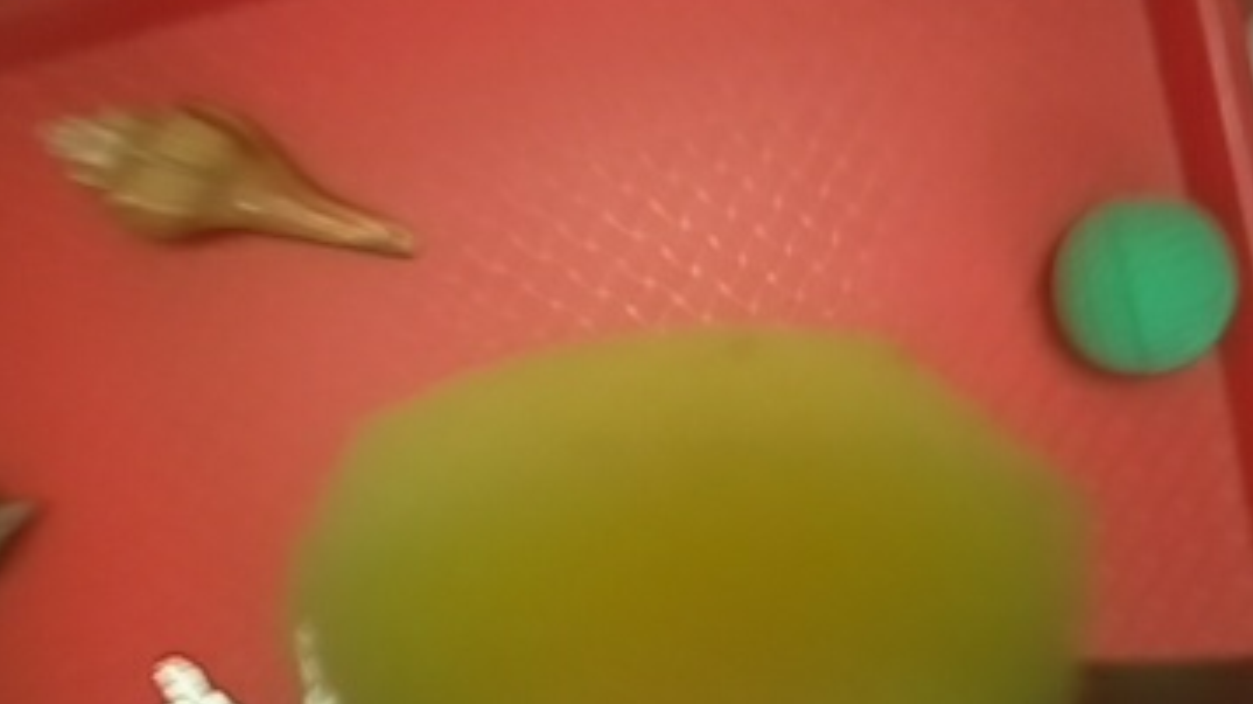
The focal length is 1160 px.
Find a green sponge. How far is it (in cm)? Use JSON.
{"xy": [1142, 267], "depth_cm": 25.2}
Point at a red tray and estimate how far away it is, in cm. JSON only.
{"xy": [799, 47], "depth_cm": 28.2}
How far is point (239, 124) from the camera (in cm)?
26.8
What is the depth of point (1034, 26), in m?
0.283
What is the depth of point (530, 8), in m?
0.280
